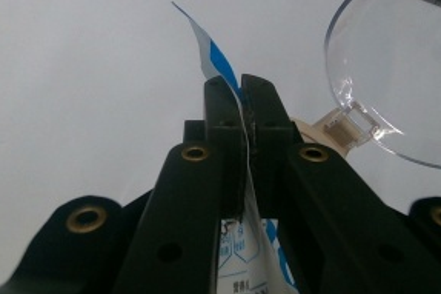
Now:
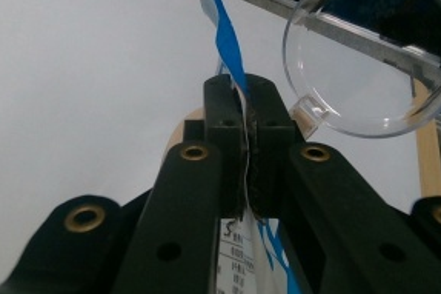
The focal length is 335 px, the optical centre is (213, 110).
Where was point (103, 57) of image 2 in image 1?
[114, 36]
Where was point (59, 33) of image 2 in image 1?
[62, 11]
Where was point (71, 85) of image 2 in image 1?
[83, 74]
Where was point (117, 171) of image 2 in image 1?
[141, 169]
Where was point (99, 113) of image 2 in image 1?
[115, 104]
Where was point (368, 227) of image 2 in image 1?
on the gripper
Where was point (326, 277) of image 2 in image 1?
on the gripper
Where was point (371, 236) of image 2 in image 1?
on the gripper
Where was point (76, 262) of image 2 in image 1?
on the gripper
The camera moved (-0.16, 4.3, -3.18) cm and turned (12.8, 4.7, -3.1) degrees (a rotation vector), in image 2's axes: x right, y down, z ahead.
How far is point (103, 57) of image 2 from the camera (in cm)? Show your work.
Match in image 1: (114, 36)
Lens distortion: small
Corrected for the turn = (114, 36) rotated by (-12.8, -4.7, 3.1) degrees = (88, 105)
Disparity in y = 105 - 57 = 48 px
Pixels from centre = 105 - 110 = -5 px
Depth = (focal length * move down - pixels from centre * move ahead) / disparity = (335 * 4.3 - (-5) * (-3.18)) / 48 = (1440.5 - 15.9) / 48 = 1424.6 / 48 = 29.7 cm
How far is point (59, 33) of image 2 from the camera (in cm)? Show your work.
Match in image 1: (62, 11)
Lens distortion: small
Corrected for the turn = (62, 11) rotated by (-12.8, -4.7, 3.1) degrees = (39, 78)
Disparity in y = 78 - 33 = 45 px
Pixels from centre = 78 - 110 = -32 px
Depth = (focal length * move down - pixels from centre * move ahead) / disparity = (335 * 4.3 - (-32) * (-3.18)) / 45 = (1440.5 - 101.76) / 45 = 1338.74 / 45 = 29.7 cm
